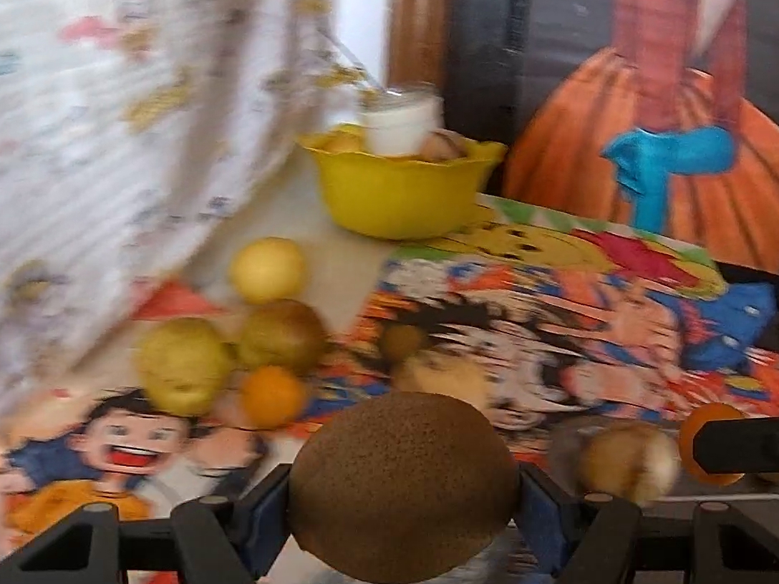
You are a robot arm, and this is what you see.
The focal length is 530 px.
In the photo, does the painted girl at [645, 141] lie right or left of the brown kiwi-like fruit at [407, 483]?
Right.

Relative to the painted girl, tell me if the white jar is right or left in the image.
Left.

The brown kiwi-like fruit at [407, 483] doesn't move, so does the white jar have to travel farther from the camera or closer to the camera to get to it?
Closer.

